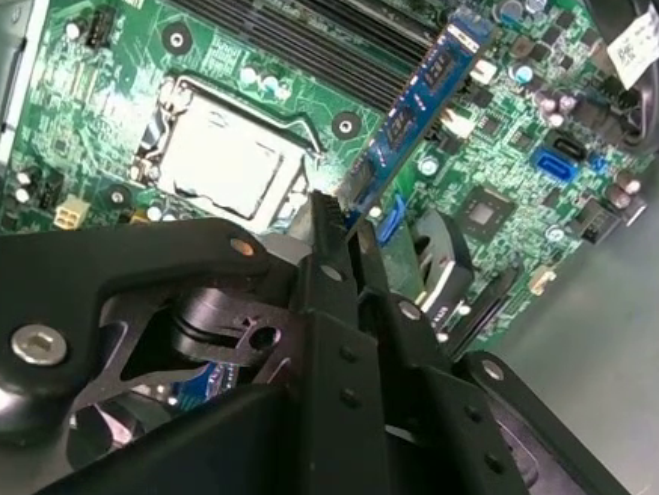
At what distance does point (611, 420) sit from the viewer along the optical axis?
8.73 inches

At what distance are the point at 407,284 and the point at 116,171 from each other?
0.448 ft

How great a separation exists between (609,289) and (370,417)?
20.0 centimetres

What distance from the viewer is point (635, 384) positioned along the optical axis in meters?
0.219

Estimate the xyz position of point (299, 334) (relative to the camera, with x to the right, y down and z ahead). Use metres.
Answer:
(-0.005, 0.015, 0.101)

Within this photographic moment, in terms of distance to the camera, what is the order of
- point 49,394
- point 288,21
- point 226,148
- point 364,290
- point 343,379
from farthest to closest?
1. point 226,148
2. point 288,21
3. point 364,290
4. point 343,379
5. point 49,394

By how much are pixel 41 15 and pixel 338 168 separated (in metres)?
0.135

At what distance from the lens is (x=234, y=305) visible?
0.365 feet

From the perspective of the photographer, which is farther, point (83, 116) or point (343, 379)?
point (83, 116)

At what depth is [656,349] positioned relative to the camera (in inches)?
8.57

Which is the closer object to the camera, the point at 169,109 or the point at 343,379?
the point at 343,379

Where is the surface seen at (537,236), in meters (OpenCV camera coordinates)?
(0.093, -0.005, 0.274)

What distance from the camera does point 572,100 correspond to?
0.769ft

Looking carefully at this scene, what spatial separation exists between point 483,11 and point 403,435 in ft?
0.601

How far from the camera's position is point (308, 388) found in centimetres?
8.4

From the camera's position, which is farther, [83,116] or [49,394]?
[83,116]

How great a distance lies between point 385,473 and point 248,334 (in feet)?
0.160

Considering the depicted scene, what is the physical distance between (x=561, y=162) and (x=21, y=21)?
22.3 cm

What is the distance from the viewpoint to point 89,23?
8.99 inches

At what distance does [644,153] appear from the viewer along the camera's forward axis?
205 mm

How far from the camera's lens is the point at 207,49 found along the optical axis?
0.235 meters

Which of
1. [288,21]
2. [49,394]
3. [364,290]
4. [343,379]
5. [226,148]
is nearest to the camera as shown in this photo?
[49,394]

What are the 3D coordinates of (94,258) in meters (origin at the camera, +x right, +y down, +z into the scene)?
(-0.035, 0.002, 0.088)
